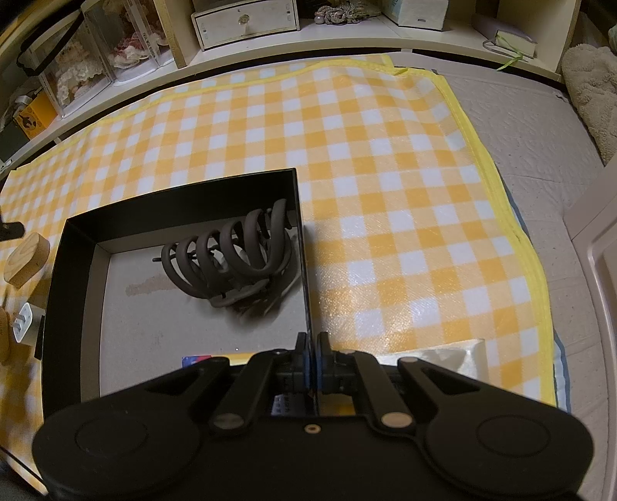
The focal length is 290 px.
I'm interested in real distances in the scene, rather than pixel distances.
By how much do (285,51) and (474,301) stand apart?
41.8 cm

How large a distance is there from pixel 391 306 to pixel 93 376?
0.817 ft

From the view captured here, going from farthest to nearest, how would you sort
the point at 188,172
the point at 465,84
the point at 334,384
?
the point at 465,84 > the point at 188,172 > the point at 334,384

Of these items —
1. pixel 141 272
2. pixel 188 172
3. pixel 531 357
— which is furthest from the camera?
pixel 188 172

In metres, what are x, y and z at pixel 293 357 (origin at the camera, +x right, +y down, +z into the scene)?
(-0.008, 0.033, 0.103)

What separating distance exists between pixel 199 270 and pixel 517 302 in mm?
221

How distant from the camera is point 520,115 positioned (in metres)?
0.295

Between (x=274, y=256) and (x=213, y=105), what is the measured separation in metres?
0.238

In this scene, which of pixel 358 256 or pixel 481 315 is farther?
pixel 358 256

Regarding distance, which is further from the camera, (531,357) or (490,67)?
(490,67)

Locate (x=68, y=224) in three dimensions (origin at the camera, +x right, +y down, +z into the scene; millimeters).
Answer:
(-203, -35, 171)

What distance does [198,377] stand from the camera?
3.09 inches

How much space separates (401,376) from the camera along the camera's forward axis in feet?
0.274

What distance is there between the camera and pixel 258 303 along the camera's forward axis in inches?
8.14

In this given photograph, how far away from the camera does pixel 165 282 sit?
0.708 feet

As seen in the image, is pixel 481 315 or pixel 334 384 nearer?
pixel 334 384

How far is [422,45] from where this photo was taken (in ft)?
1.105

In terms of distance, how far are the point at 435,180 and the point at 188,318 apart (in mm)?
236

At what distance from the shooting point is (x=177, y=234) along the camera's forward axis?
0.215 metres

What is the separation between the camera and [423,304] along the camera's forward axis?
18.9 centimetres

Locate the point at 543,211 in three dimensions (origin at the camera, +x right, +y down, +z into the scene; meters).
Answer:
(0.256, -0.062, 0.243)

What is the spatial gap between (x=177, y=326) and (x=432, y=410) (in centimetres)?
19.6

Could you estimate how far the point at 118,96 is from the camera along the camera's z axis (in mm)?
354
